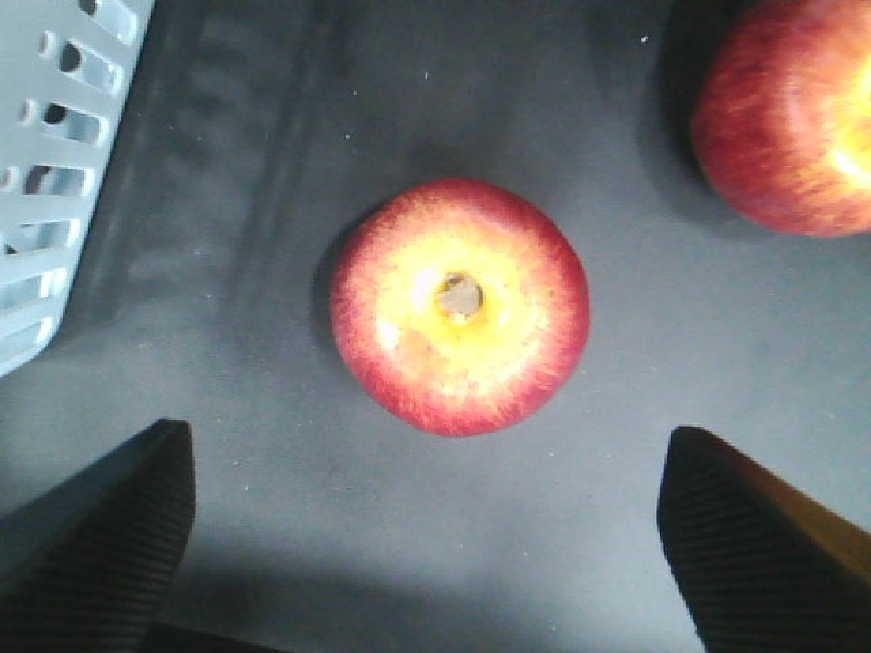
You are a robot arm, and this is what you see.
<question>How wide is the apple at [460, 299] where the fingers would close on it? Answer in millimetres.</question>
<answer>It's about 76 millimetres across.</answer>
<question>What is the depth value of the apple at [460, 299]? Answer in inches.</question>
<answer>Its depth is about 7.3 inches.</answer>
